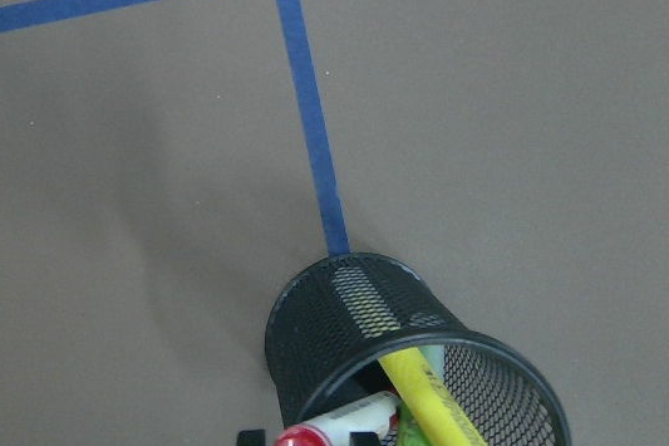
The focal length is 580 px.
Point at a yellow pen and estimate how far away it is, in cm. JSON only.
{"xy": [431, 396], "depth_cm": 19.8}
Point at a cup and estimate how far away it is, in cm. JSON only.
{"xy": [368, 324], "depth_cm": 20.0}
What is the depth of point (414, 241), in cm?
26.7
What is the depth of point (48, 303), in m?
0.256
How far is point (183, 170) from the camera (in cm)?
25.5
